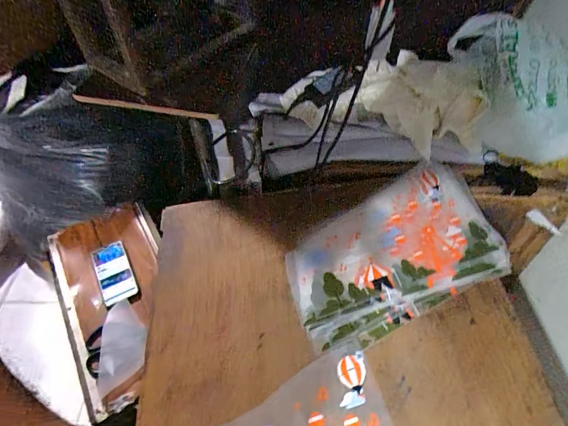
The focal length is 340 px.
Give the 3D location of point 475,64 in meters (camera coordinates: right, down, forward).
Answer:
(0.422, -0.326, 0.706)

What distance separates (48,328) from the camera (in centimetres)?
139.4

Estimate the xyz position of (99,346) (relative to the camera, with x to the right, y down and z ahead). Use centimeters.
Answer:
(-37.6, 27.2, 72.8)

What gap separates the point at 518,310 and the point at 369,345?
0.276m

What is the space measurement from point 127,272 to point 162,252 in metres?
0.221

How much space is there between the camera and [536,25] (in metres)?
0.661

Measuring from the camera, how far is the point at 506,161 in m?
0.720

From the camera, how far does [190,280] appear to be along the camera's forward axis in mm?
613

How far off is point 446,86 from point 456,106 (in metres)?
0.049

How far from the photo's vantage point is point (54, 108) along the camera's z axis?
1030mm

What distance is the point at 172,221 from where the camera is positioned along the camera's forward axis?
66.4 cm

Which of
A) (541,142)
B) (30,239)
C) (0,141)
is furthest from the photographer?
(30,239)

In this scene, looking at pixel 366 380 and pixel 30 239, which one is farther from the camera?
pixel 30 239

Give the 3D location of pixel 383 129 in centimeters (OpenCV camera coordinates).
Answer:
(23.0, -19.1, 75.5)

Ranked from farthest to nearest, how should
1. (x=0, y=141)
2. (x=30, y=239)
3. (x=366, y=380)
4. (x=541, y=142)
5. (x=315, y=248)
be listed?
(x=30, y=239)
(x=0, y=141)
(x=541, y=142)
(x=315, y=248)
(x=366, y=380)

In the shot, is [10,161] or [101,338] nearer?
[101,338]

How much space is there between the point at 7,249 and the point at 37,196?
374 millimetres

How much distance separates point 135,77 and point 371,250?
77.5 cm

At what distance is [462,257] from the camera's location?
2.002ft

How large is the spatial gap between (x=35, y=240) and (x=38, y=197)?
0.927 ft

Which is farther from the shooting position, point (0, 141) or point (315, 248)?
point (0, 141)

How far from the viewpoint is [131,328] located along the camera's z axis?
74.8 centimetres

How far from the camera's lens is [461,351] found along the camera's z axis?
0.531 m
